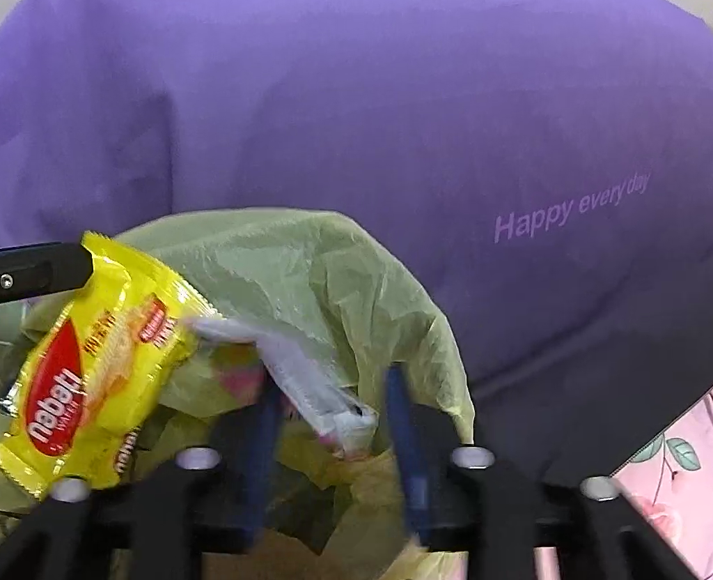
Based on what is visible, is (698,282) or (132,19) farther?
(698,282)

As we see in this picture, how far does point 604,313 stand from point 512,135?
346 mm

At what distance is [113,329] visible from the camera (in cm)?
16.2

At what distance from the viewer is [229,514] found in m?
0.071

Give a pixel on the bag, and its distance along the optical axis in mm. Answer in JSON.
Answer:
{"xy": [331, 276], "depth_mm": 193}

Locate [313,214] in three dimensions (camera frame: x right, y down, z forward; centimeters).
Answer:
(-2.0, -3.6, 20.4)

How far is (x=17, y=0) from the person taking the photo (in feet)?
0.665

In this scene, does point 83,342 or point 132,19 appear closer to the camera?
point 83,342

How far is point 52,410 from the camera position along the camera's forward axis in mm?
150

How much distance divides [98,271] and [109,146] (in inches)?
5.41

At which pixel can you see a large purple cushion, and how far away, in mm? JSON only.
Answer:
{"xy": [345, 95], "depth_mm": 262}

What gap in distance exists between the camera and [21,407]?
14.7cm

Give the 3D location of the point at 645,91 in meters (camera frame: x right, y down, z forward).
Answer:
(0.351, -0.229, 0.388)

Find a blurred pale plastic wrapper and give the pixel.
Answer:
(290, 367)

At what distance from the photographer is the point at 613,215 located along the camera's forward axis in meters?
0.453

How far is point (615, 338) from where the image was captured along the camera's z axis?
0.530 m

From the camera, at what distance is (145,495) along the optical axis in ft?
0.221

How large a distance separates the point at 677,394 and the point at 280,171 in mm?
577

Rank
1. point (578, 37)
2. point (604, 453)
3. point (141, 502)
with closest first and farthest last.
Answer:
point (141, 502) → point (578, 37) → point (604, 453)

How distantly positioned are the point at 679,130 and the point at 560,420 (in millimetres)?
426
